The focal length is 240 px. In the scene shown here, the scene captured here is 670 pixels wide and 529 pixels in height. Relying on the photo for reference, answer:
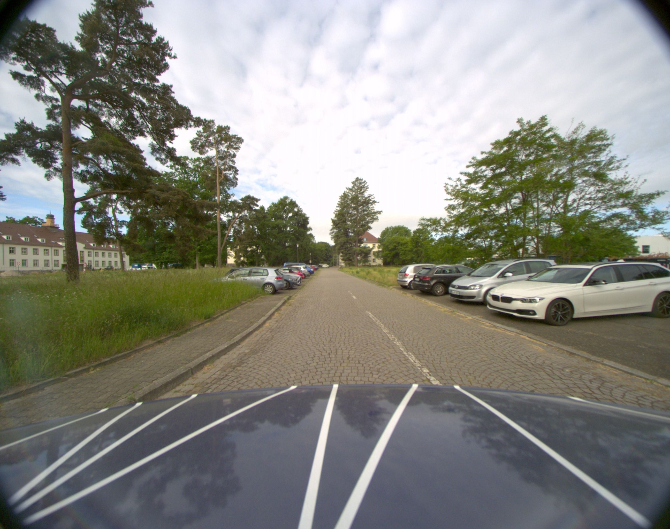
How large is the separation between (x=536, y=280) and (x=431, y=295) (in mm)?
5021

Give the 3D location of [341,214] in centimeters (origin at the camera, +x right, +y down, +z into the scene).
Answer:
(176, -1701, 7668)

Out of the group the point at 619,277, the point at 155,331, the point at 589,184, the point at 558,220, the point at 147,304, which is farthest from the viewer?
the point at 589,184

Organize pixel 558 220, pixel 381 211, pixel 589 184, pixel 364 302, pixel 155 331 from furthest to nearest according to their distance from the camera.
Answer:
pixel 381 211, pixel 589 184, pixel 558 220, pixel 364 302, pixel 155 331

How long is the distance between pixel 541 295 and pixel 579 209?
1840 cm

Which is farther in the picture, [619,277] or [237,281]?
[237,281]

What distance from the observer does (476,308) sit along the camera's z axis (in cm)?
849

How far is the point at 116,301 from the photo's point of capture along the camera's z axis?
196 inches

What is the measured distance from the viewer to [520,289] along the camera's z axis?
6477 mm

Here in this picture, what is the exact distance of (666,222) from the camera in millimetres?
11890

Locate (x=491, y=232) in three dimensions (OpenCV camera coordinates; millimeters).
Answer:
(11341, -2542, 17189)

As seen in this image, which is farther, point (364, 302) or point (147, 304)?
point (364, 302)

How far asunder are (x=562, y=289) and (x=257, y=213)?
60.2 meters

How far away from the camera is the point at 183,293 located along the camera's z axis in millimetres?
6430

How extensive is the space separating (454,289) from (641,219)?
41.9ft

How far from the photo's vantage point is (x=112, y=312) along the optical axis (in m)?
4.53

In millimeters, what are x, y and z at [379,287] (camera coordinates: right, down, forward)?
(3128, 1449, 17121)

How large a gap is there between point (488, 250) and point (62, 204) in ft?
81.1

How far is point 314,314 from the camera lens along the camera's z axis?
317 inches

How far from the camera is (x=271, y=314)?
7.90 metres

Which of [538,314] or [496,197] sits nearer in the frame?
[538,314]

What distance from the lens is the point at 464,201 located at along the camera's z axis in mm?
14720

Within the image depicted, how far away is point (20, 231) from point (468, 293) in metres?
129
